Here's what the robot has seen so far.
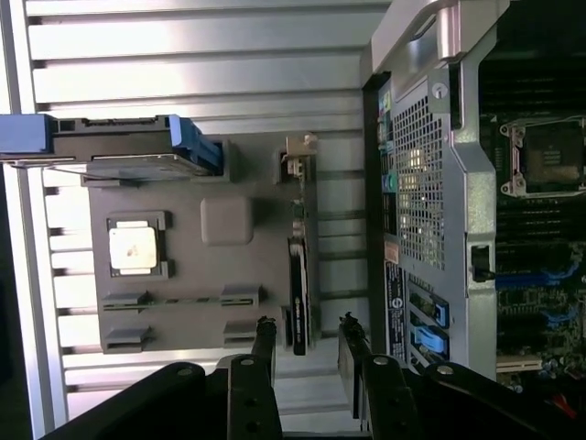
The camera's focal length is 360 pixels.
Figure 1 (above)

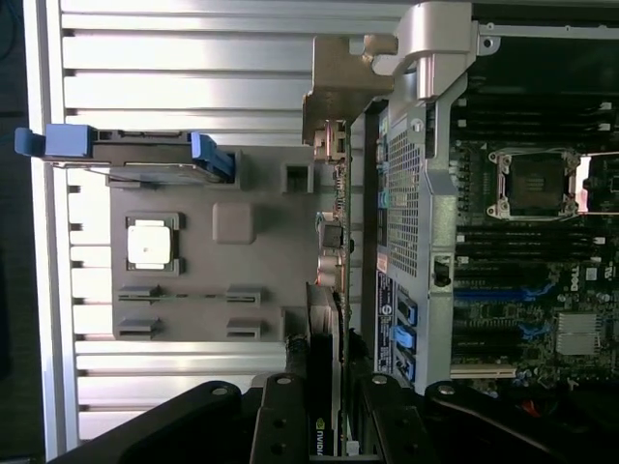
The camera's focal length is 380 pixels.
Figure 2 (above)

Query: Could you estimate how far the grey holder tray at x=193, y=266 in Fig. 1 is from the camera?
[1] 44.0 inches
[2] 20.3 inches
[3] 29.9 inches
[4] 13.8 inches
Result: 4
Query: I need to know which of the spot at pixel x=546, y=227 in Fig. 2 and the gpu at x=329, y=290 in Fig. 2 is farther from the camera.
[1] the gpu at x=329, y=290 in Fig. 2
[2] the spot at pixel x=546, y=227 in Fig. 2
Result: 2
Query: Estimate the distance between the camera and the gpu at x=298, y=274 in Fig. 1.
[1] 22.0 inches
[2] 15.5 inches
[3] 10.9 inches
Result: 3
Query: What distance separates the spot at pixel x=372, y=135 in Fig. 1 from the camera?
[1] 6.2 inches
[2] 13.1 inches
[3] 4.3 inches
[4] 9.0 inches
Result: 2
